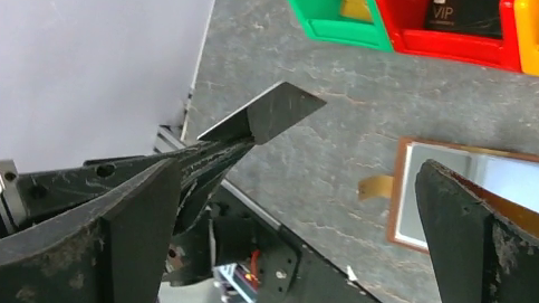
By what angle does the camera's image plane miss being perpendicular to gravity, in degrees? 49
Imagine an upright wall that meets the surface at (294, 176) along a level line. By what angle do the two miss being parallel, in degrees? 90
